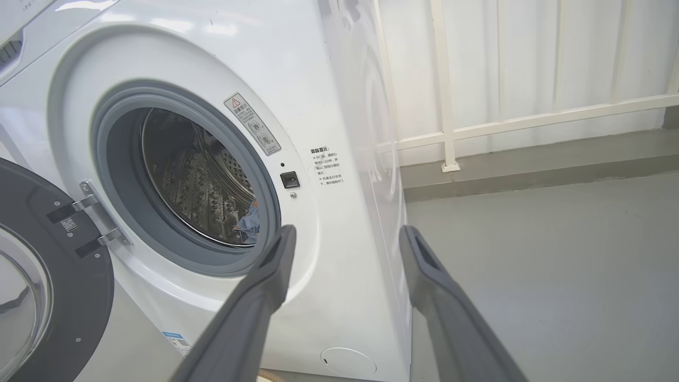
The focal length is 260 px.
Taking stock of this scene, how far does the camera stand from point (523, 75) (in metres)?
0.890

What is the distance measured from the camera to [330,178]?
0.987 feet

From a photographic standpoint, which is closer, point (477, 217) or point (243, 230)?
point (243, 230)

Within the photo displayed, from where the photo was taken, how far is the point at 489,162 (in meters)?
1.052

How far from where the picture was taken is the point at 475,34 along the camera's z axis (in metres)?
0.862

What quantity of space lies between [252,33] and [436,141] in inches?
34.91

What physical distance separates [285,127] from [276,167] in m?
0.067

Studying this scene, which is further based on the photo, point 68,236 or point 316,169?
point 68,236

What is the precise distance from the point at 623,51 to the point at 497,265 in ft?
2.707

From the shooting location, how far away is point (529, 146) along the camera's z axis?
1.064 metres

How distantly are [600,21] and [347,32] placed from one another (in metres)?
1.012

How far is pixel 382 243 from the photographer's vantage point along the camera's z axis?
36.3 centimetres

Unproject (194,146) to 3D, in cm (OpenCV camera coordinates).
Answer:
(-39.0, -12.5, 68.9)

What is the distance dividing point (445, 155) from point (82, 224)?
107.1 cm

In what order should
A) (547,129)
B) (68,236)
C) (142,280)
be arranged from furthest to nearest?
1. (547,129)
2. (142,280)
3. (68,236)

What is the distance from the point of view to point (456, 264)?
2.396ft

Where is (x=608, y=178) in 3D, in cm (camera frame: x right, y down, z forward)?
(94.4, -5.2, 87.9)

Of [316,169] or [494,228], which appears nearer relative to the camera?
[316,169]

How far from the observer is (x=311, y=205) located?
34.4cm

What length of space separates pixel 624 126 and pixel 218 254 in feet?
4.790

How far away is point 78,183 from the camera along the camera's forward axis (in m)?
0.437

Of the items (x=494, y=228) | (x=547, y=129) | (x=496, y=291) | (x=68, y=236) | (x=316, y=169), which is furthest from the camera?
(x=547, y=129)

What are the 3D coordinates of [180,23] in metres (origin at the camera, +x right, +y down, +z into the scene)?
(-0.164, -0.174, 0.257)
